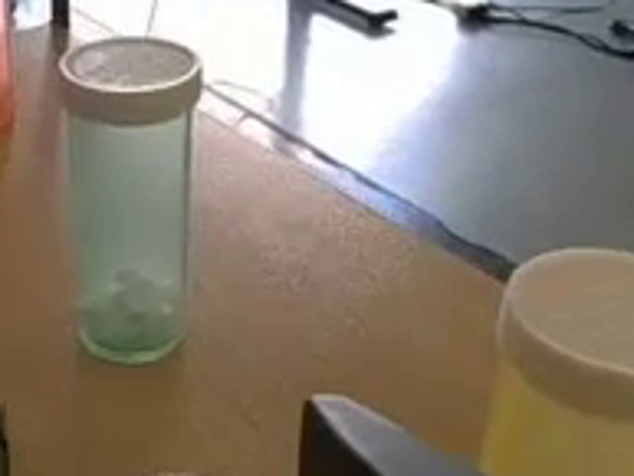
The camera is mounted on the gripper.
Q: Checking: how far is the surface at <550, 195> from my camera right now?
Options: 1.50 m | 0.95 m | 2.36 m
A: 2.36 m
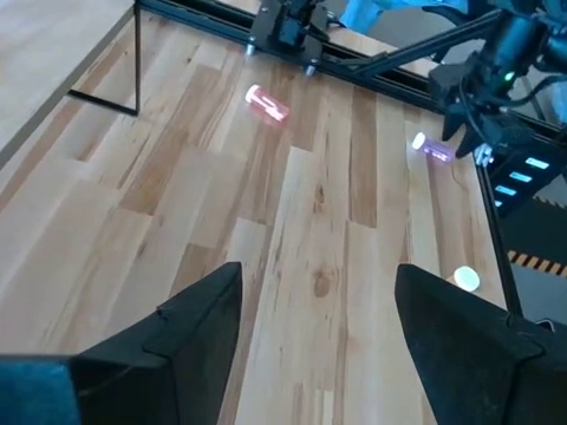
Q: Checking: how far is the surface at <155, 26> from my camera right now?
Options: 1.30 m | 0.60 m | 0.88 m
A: 0.60 m
